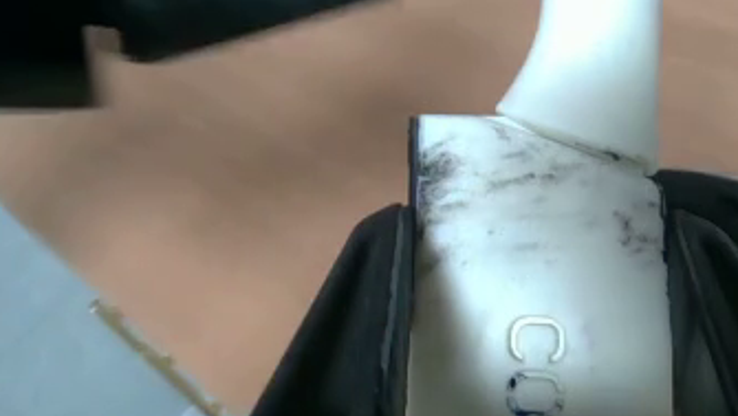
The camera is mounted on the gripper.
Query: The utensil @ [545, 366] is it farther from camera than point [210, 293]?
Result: No.
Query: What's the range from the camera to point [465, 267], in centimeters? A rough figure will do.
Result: 12 cm.
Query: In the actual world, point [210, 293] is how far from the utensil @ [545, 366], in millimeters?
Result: 453 mm.
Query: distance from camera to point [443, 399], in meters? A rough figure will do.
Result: 0.12 m.
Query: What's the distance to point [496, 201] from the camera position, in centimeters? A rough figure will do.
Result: 12 cm.
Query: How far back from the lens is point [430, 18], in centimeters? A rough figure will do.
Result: 71 cm.
